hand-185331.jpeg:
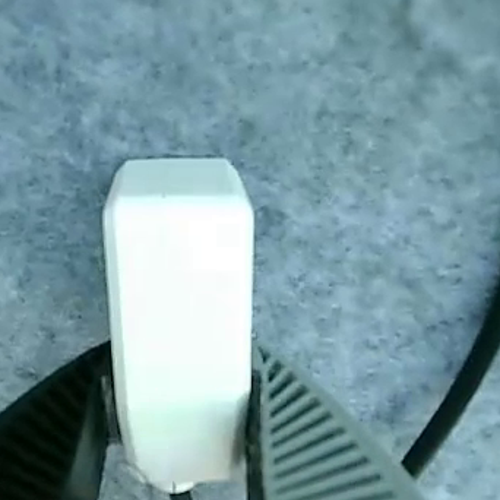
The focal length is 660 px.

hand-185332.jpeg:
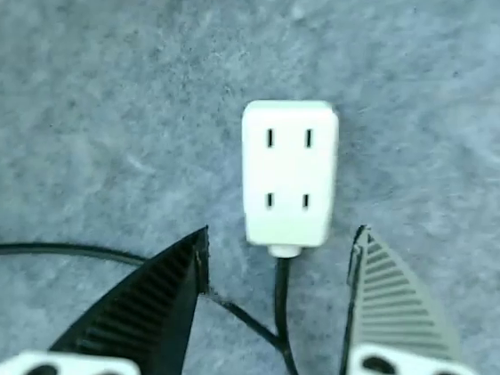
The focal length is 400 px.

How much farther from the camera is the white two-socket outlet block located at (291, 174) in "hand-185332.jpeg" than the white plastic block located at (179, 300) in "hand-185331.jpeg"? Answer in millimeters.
31 millimetres.
